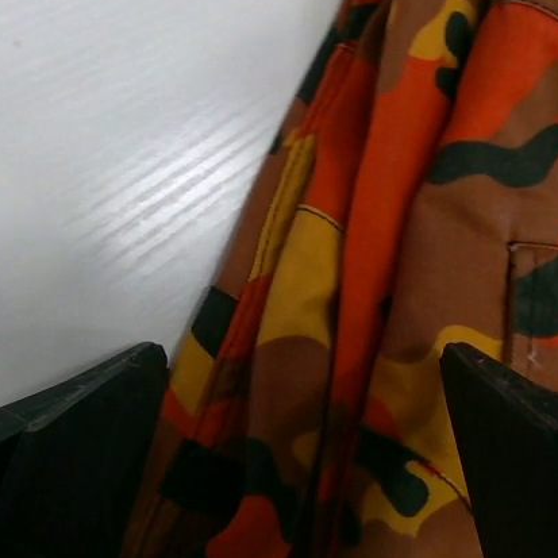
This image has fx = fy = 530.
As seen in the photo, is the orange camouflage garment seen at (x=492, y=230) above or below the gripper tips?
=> above
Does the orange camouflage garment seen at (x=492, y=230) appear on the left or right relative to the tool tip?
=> right
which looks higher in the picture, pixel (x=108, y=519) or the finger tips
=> the finger tips
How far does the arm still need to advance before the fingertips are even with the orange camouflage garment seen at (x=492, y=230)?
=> 2.5 cm
